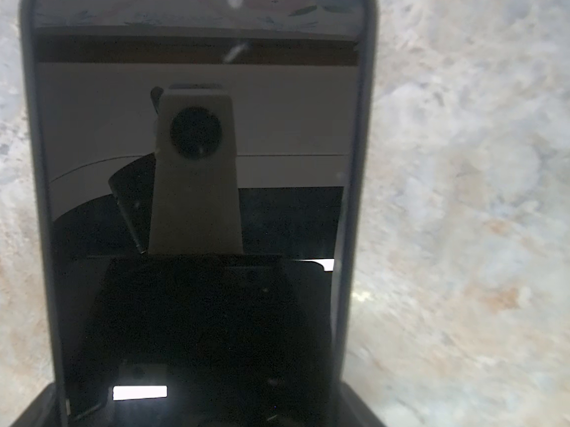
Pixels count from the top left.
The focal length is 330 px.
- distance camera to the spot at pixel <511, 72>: 97 mm.
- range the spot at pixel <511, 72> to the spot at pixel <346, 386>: 83 mm.
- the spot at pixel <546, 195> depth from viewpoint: 104 mm.
